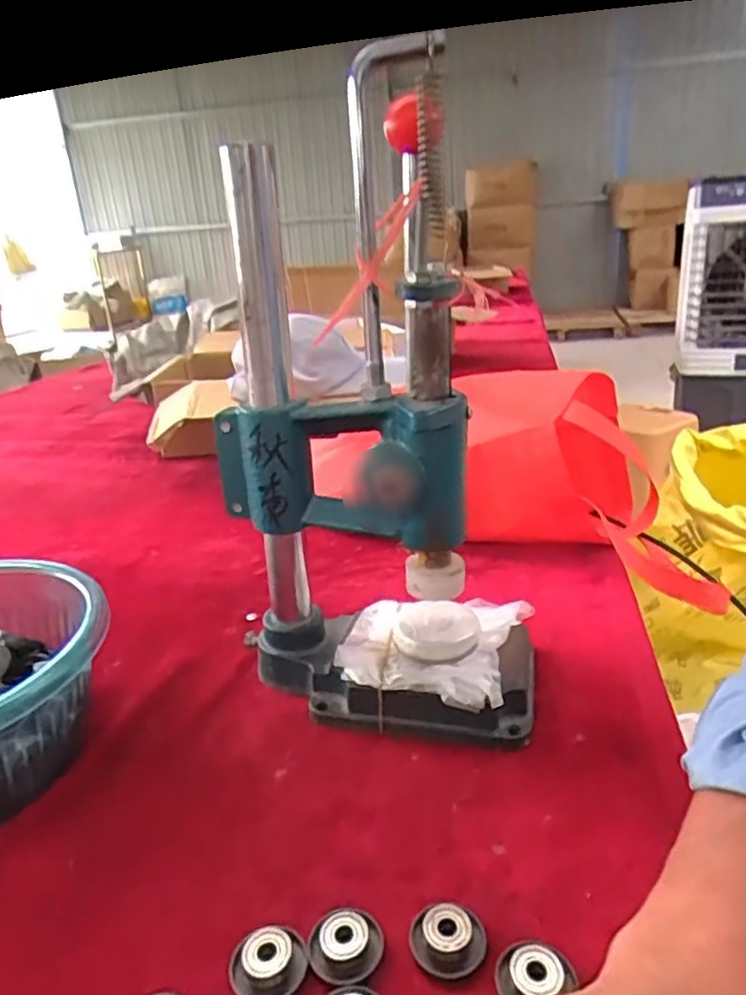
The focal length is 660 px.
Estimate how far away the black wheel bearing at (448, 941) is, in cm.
29.9
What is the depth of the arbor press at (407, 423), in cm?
41.7
